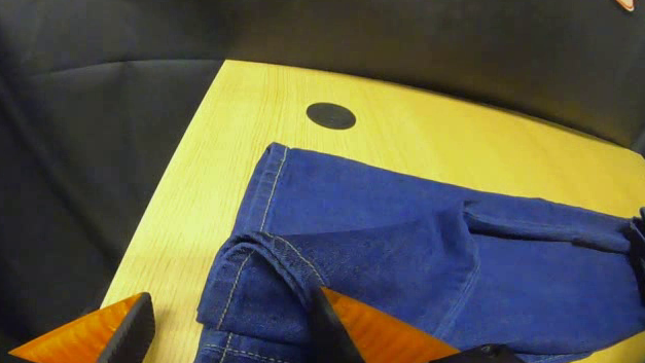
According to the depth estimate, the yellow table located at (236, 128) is 320 mm from the camera.
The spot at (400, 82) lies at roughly 445 mm from the camera.
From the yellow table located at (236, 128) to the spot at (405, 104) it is 234 mm.
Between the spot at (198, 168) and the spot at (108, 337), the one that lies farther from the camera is the spot at (198, 168).
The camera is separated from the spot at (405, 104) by 425 mm.
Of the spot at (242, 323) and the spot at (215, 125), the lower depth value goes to the spot at (242, 323).
